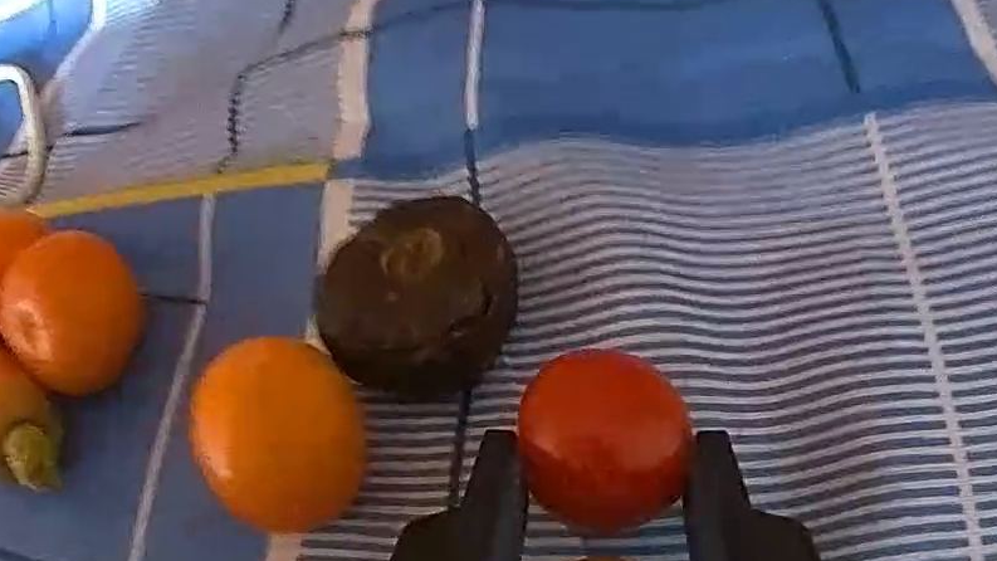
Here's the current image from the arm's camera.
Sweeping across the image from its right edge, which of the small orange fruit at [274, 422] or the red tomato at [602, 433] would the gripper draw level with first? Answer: the red tomato
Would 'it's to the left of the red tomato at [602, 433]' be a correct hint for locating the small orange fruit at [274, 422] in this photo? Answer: yes
